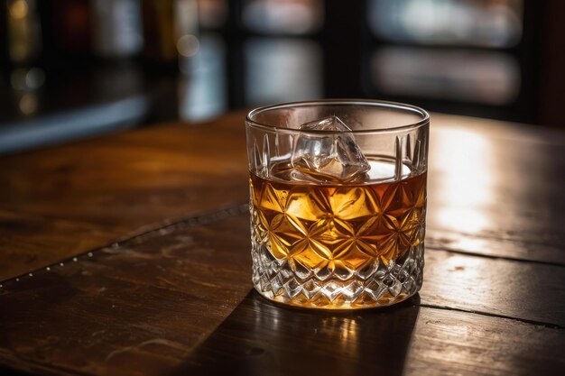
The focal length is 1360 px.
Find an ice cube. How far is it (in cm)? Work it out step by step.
Pixel: (328, 152)
Endpoints: (294, 144), (368, 163)
Size in the image = √((368 − 294)² + (163 − 144)²) = 76 px
Real size ≈ 3.5 cm
Distance from the camera = focal length × real size ÷ size in the image = 1360 × 3.5 ÷ 76 = 62.6 cm
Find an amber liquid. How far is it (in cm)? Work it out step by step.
Pixel: (333, 236)
Endpoints: (254, 249), (423, 224)
Size in the image = √((423 − 254)² + (249 − 224)²) = 171 px
Real size ≈ 7.9 cm
Distance from the camera = focal length × real size ÷ size in the image = 1360 × 7.9 ÷ 171 = 62.8 cm
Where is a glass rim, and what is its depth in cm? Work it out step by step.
Pixel: (341, 103)
Endpoints: (245, 117), (428, 114)
Size in the image = √((428 − 245)² + (117 − 114)²) = 183 px
Real size ≈ 9.0 cm
Distance from the camera = focal length × real size ÷ size in the image = 1360 × 9.0 ÷ 183 = 66.9 cm
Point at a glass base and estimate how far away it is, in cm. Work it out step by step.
Pixel: (334, 287)
Endpoints: (253, 281), (421, 283)
Size in the image = √((421 − 253)² + (283 − 281)²) = 168 px
Real size ≈ 7.8 cm
Distance from the camera = focal length × real size ÷ size in the image = 1360 × 7.8 ÷ 168 = 63.1 cm
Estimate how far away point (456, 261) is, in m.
0.701
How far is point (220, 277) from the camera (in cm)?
67.2
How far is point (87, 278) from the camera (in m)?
0.673
